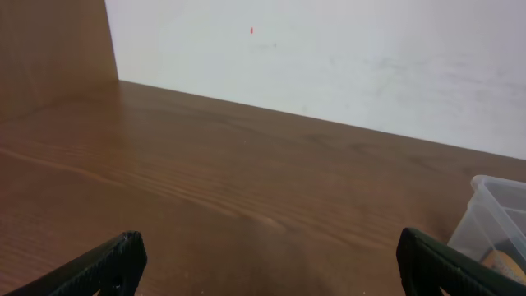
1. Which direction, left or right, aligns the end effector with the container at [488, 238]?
Right.
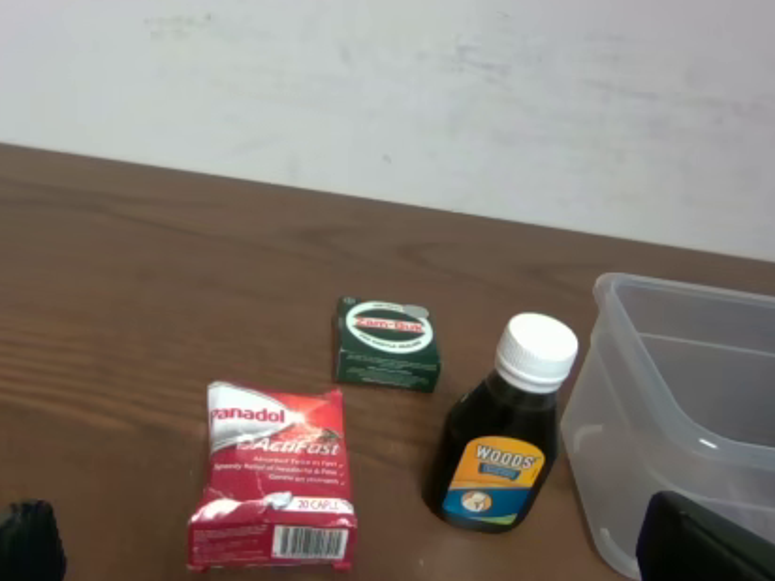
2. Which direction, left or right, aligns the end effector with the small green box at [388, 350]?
Right.
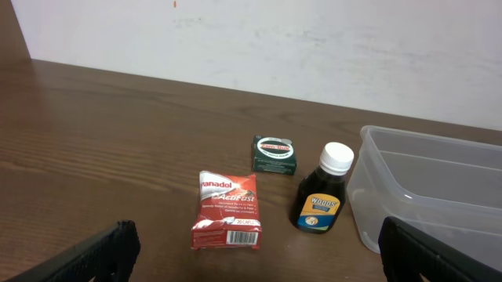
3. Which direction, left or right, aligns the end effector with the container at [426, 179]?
Right.
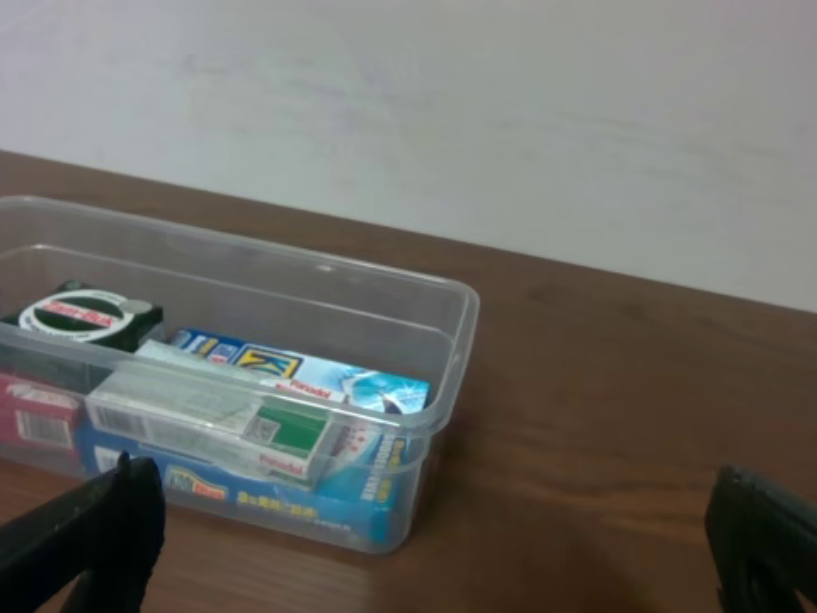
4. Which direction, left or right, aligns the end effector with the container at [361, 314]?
Left.
